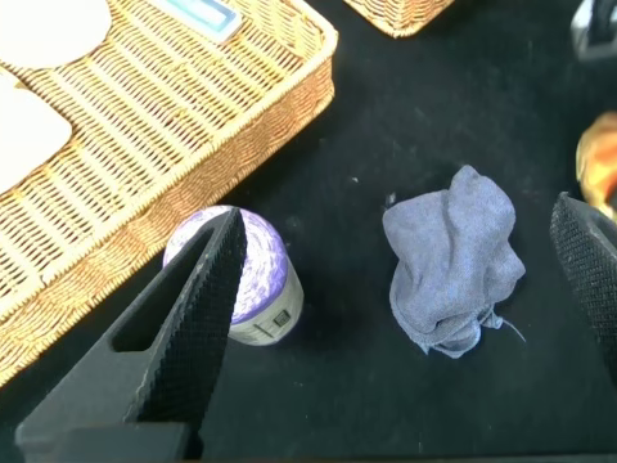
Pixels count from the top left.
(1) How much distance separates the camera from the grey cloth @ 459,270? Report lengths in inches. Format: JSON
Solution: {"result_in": 10.6}
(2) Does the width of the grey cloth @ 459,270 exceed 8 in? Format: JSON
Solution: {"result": false}
